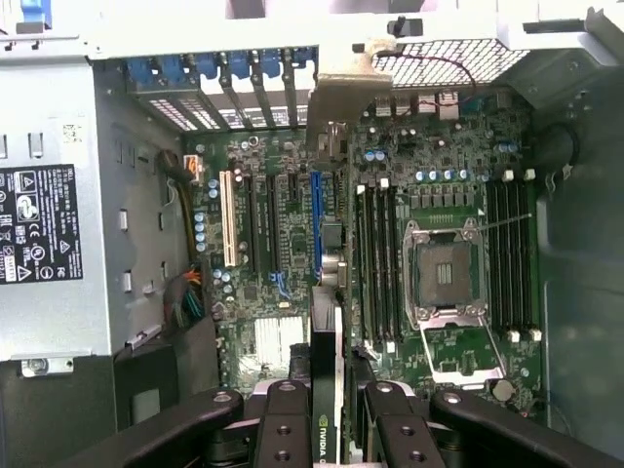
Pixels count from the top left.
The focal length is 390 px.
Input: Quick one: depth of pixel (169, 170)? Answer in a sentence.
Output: That's 296mm.
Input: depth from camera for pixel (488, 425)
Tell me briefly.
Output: Roughly 88mm from the viewpoint.
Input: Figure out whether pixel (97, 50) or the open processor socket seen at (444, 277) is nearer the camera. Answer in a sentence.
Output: I'd say pixel (97, 50).
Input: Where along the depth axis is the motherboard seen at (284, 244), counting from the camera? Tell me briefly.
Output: Roughly 356mm.
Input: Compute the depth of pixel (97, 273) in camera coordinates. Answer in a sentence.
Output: It's 212mm away.
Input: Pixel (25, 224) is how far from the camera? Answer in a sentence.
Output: Its depth is about 210mm.
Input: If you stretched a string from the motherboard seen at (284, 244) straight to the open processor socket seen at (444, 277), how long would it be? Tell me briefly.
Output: Just about 152mm.
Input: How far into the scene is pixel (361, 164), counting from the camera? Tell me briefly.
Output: Somewhere near 355mm.
